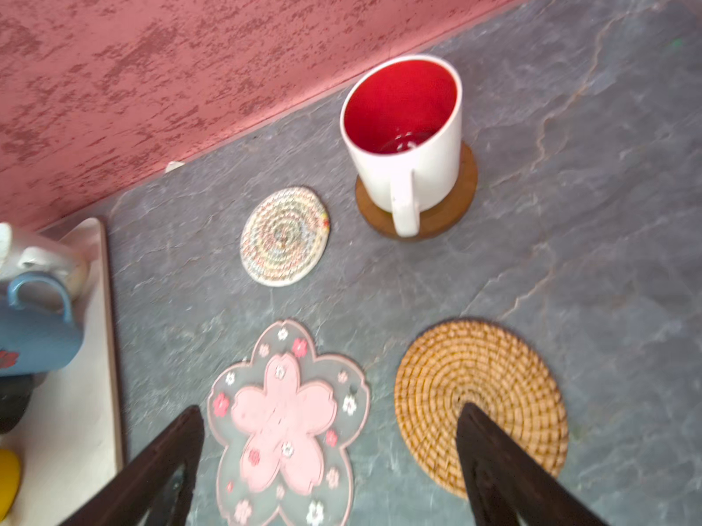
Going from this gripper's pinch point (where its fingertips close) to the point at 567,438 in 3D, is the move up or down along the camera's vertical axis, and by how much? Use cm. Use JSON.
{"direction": "down", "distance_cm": 5.3}

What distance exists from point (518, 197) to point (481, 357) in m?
0.127

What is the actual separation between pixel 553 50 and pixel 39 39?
511 mm

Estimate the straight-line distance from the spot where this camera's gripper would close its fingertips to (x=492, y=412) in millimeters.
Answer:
161

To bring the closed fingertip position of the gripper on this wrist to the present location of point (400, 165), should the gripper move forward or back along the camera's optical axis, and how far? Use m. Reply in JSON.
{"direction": "forward", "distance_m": 0.106}

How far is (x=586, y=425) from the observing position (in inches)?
7.86

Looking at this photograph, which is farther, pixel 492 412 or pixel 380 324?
pixel 380 324

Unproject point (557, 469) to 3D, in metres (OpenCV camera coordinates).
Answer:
(0.123, 0.116, 0.192)

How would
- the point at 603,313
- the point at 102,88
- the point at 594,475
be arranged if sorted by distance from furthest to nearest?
the point at 102,88 → the point at 603,313 → the point at 594,475

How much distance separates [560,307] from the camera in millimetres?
224

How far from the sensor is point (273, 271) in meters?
0.296

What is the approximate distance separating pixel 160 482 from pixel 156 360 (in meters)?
0.297

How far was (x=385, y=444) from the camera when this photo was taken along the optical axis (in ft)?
0.740

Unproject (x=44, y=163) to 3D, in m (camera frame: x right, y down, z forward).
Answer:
(-0.452, -0.137, 0.393)

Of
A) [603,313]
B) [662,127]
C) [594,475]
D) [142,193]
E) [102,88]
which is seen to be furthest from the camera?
[142,193]

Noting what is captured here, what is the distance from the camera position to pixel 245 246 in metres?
0.317

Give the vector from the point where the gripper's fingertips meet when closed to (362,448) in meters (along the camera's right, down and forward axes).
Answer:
(0.017, 0.084, 0.134)

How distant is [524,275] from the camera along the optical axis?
23.7 centimetres

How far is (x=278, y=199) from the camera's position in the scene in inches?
12.80

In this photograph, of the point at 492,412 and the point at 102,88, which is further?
the point at 102,88

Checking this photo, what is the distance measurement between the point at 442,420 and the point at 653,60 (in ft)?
1.061

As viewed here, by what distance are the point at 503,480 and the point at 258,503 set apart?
234 mm

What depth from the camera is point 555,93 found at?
278 mm

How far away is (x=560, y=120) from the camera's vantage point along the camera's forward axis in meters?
0.268

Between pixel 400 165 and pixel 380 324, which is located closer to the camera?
pixel 400 165

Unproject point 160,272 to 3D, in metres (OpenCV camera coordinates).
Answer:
(-0.240, 0.011, 0.352)

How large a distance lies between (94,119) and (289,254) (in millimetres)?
326
